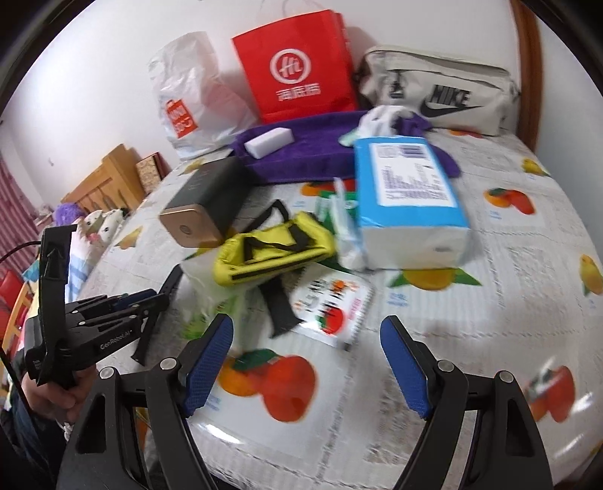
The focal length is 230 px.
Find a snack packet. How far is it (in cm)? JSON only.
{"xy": [333, 304], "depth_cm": 18.4}
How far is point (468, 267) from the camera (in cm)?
17.7
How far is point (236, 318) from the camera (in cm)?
18.1
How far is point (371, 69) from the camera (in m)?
0.353
